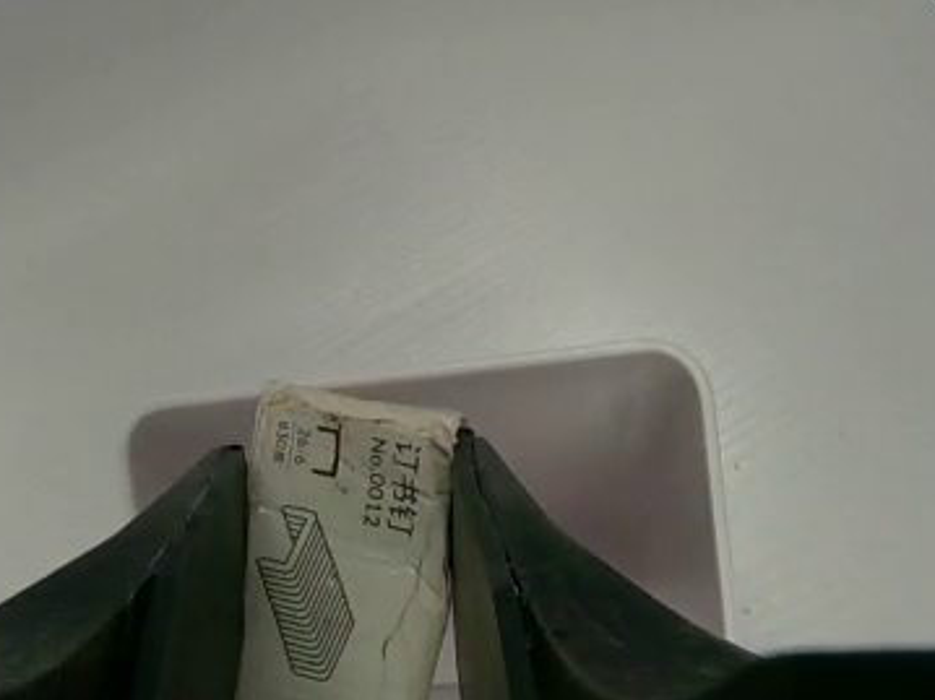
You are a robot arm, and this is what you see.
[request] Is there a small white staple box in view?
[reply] Yep.
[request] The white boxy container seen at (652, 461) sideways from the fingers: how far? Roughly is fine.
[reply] Right 50 millimeters.
